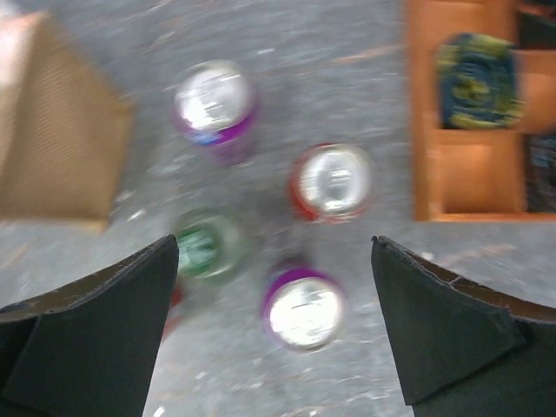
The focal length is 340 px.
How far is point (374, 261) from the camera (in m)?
0.146
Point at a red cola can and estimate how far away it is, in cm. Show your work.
Position in the image: (333, 187)
Edge pixels: (331, 143), (331, 222)
Size in pixels = 222 - 143 = 79 px
True size ≈ 6.0 cm
Distance from the camera = focal length · true size / size in pixels = 340 · 6.0 / 79 = 25.8 cm
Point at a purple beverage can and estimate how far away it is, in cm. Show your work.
Position in the image: (304, 304)
Edge pixels: (292, 349), (314, 270)
Size in pixels = √((314 - 292)² + (349 - 270)²) = 82 px
True size ≈ 5.8 cm
Distance from the camera = focal length · true size / size in pixels = 340 · 5.8 / 82 = 24.0 cm
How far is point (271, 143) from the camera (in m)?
0.368
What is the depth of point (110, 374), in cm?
9.0
